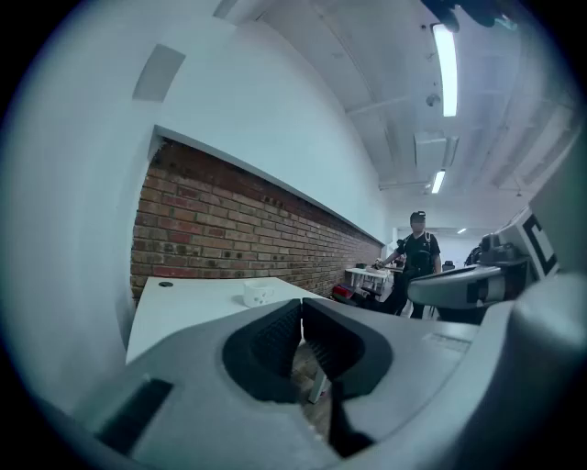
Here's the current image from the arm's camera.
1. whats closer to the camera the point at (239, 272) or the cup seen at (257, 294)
The cup seen at (257, 294)
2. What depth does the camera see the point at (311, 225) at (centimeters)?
138.8 cm
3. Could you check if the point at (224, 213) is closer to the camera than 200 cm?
Yes
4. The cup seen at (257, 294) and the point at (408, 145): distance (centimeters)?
340.6 cm
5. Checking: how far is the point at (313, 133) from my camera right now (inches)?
43.2 in
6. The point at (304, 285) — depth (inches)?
53.3 in
